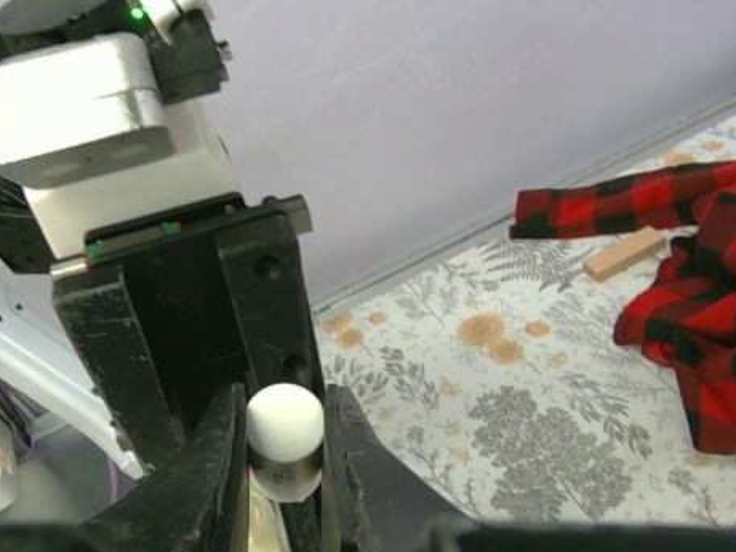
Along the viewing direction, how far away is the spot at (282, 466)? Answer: 12.5 cm.
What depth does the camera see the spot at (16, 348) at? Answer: 48.3 cm or so.
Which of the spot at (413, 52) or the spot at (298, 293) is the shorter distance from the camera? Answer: It's the spot at (298, 293).
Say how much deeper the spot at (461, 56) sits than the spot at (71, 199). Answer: 59.0 cm, approximately.
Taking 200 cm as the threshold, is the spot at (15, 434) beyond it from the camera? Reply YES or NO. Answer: NO
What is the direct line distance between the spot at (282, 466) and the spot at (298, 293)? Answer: 8.2 cm or so.
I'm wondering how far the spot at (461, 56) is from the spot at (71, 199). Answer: Roughly 65.4 cm.
